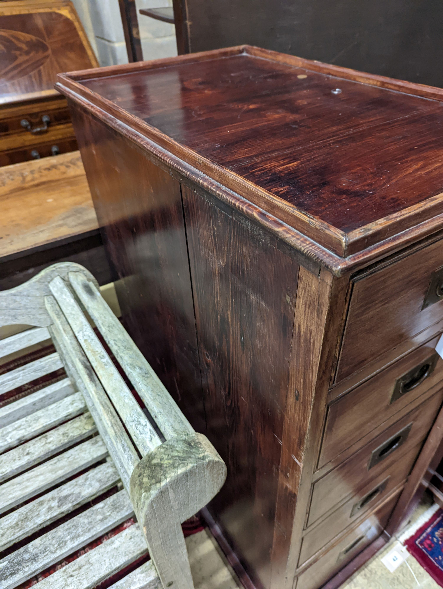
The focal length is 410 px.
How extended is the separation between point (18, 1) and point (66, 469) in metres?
1.59

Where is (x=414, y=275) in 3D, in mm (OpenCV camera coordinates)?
(244, -24, 524)

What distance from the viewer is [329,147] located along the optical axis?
0.59 metres

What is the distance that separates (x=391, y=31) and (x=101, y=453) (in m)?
1.29

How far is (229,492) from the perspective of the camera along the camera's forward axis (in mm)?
956

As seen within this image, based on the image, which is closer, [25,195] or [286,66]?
[286,66]

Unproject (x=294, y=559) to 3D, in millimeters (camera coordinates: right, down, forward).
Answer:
(142, 515, 805)

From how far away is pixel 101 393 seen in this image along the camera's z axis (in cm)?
84

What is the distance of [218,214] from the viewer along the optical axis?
563 millimetres

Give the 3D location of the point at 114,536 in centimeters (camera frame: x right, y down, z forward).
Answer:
(-22, 50, 86)

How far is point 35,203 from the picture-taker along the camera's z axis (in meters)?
1.40

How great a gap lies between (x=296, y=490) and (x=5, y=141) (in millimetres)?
1408

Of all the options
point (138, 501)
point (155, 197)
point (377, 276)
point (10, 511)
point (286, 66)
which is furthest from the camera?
point (10, 511)

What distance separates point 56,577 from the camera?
81cm

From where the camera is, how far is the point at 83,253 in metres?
1.28

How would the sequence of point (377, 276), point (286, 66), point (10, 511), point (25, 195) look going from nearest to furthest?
point (377, 276) < point (286, 66) < point (10, 511) < point (25, 195)

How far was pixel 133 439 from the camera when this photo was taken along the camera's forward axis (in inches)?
27.0

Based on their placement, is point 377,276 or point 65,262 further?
point 65,262

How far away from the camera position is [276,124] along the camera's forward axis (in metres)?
0.67

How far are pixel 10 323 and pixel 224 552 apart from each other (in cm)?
86

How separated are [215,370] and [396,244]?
45 centimetres

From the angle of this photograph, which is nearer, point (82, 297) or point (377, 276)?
point (377, 276)

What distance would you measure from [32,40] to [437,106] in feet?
4.77
